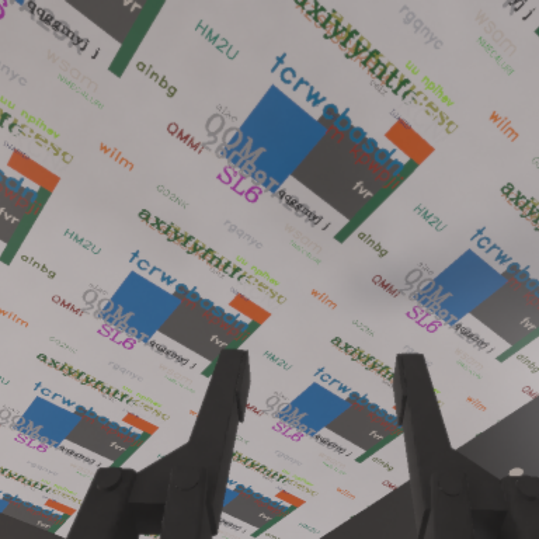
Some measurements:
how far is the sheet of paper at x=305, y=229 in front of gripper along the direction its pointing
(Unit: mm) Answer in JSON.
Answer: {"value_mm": 23}
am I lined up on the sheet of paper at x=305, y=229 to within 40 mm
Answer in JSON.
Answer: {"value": true}
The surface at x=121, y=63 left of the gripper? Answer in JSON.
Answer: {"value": true}
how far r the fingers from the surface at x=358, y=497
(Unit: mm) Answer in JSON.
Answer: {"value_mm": 95}
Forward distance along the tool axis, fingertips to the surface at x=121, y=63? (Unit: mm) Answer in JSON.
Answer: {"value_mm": 25}
